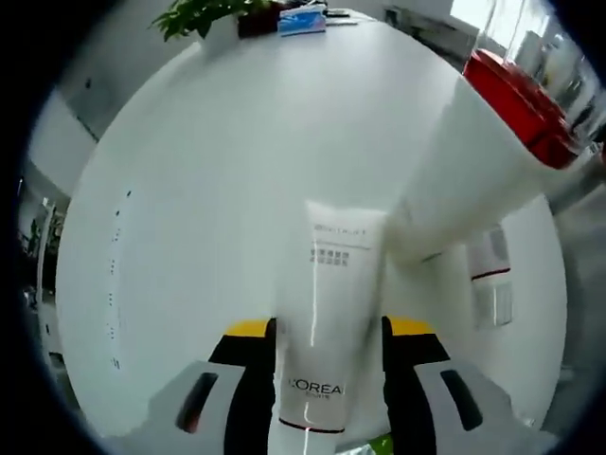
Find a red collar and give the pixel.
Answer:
[519, 106]

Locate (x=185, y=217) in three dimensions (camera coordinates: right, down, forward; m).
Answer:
(-0.131, -0.015, 0.158)

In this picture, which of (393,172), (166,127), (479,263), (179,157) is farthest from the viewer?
(166,127)

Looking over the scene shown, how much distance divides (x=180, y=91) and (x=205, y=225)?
40.0 centimetres

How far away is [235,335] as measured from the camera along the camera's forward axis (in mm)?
82

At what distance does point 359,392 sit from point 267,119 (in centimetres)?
27.2

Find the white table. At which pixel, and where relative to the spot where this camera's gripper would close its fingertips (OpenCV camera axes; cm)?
(208, 190), offset (-10.6, -9.2, 4.2)

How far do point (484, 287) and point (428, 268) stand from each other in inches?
2.46

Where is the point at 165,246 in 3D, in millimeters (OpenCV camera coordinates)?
(-151, 13, 148)

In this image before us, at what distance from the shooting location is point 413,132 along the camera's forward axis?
0.596 ft

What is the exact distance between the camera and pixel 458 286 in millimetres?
127

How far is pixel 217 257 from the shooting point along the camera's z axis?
14.3cm

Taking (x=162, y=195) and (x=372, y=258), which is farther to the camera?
(x=162, y=195)

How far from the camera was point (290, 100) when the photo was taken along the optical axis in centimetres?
20.8

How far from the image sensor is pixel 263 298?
13.2 centimetres

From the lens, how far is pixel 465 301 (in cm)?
12.3

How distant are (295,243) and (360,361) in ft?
0.31

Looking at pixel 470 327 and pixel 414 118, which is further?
pixel 414 118

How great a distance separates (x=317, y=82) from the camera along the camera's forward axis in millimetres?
222

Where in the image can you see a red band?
(500, 271)
